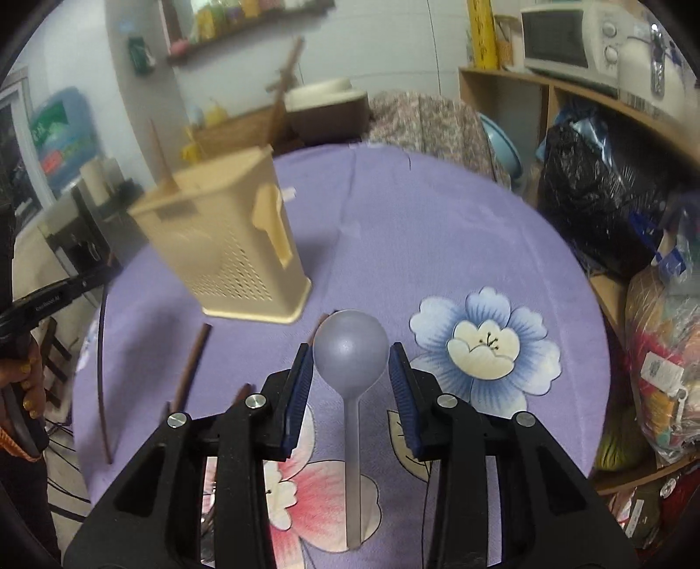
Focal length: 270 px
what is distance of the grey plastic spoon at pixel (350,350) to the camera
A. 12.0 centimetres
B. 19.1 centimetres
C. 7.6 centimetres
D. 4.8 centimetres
A. 12.0 centimetres

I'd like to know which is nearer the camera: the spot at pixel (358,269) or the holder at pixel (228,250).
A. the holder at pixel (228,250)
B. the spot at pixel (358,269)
A. the holder at pixel (228,250)

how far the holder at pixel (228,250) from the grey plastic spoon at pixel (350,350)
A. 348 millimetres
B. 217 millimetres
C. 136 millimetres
C. 136 millimetres

